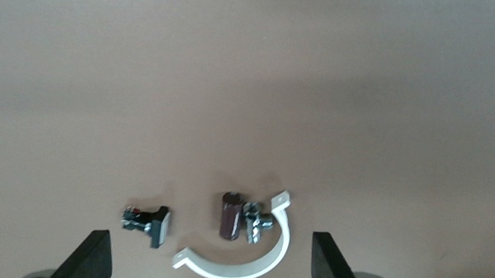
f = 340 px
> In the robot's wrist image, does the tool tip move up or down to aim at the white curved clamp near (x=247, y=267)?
down
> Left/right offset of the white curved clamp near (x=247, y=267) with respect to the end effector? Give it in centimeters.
3.1 cm right
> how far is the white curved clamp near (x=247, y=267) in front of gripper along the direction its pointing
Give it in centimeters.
roughly 33.1 cm
